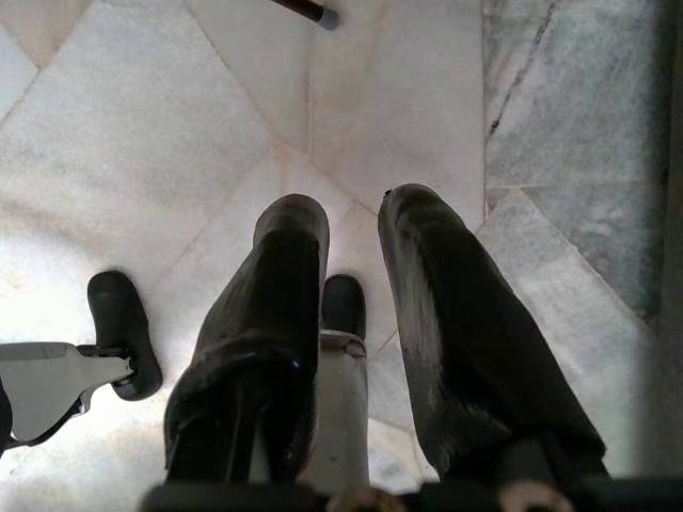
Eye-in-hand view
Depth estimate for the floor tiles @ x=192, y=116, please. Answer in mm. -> 633
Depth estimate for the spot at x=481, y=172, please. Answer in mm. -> 634
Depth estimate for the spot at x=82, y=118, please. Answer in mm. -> 636
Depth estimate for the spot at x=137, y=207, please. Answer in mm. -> 644
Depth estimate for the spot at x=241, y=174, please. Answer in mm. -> 638
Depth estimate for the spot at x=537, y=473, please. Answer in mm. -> 70
